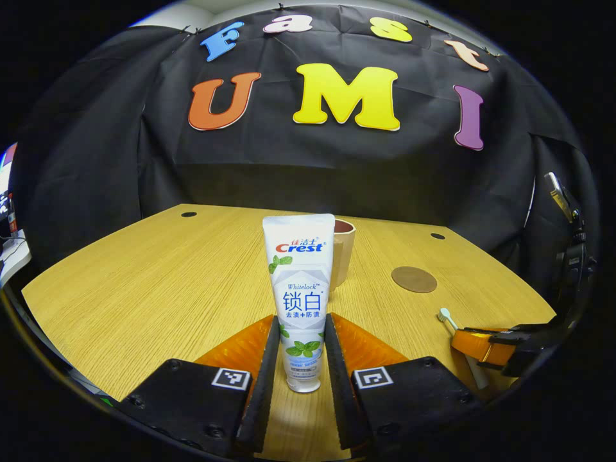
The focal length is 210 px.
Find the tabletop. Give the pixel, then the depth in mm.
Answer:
(151, 289), 213 mm

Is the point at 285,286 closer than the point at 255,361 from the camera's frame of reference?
No

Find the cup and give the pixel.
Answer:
(342, 251)

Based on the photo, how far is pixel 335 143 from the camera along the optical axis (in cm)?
52.6

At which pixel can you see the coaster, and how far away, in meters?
[414,280], 0.302 meters

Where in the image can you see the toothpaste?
(302, 292)

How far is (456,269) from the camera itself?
1.103 feet

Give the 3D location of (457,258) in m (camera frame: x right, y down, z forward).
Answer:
(0.354, 0.069, 0.387)

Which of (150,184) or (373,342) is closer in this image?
(373,342)

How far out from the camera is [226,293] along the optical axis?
23.9 centimetres

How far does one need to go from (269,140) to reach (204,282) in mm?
479

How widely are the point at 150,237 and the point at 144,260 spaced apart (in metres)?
0.118

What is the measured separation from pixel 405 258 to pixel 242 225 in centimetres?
37.8

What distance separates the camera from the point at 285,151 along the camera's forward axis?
21.50 inches

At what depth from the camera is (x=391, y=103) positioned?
46.6 centimetres

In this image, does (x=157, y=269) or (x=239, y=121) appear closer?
(x=157, y=269)

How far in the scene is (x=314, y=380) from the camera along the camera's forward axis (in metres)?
0.124

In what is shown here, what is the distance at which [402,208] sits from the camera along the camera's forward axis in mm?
597

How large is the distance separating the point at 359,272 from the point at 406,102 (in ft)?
1.935

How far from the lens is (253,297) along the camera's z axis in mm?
240

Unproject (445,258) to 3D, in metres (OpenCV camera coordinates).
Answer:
(0.312, 0.067, 0.386)
